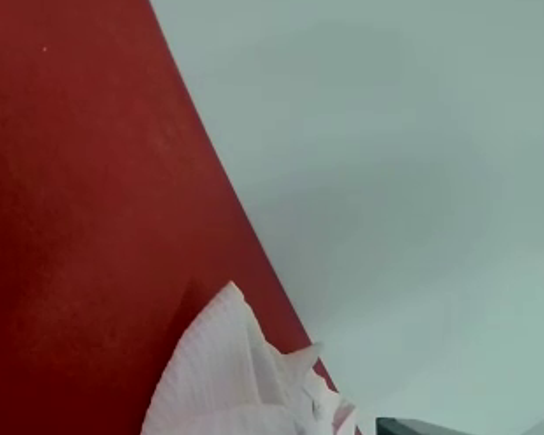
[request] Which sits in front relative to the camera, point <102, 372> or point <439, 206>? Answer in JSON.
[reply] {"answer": "point <102, 372>"}
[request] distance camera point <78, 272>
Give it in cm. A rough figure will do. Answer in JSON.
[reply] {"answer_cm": 9}
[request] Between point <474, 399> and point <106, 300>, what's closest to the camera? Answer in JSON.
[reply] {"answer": "point <106, 300>"}
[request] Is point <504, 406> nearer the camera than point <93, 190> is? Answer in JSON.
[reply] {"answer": false}
